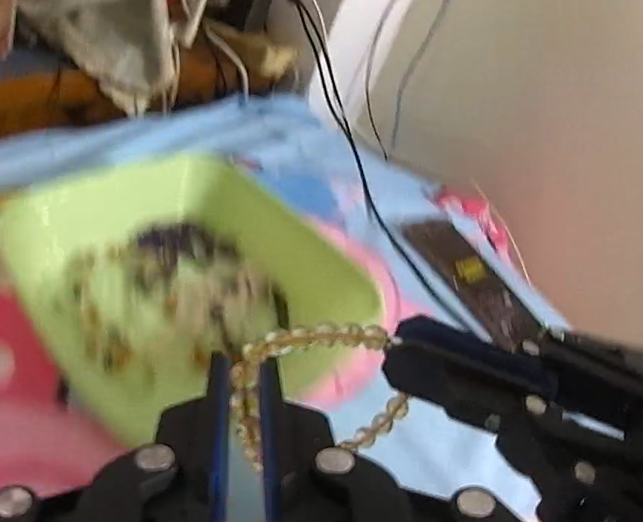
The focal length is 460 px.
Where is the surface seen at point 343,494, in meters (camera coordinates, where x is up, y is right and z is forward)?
(-0.040, 0.005, 0.072)

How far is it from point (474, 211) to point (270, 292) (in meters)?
0.333

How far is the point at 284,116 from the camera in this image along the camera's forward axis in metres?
0.531

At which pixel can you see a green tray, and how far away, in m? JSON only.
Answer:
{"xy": [307, 248], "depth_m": 0.285}

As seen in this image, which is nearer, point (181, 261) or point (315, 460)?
point (315, 460)

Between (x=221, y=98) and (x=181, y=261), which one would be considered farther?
(x=221, y=98)

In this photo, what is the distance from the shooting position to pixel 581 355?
0.473 ft

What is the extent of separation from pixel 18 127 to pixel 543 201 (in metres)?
0.597

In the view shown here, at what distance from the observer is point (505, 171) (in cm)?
55.6

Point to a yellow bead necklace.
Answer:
[311,336]

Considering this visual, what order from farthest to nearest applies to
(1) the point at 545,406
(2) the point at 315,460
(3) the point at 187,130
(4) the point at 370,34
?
(4) the point at 370,34 → (3) the point at 187,130 → (1) the point at 545,406 → (2) the point at 315,460

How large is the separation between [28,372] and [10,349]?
1.8 cm

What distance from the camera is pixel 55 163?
0.313m

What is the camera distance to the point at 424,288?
375 millimetres

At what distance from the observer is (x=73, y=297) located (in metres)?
0.227

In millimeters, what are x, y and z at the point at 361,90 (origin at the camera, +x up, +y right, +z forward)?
(246, 65, 633)

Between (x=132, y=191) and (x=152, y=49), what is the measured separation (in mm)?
195

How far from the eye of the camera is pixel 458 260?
41.8 centimetres

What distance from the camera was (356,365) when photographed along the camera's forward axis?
0.283 m
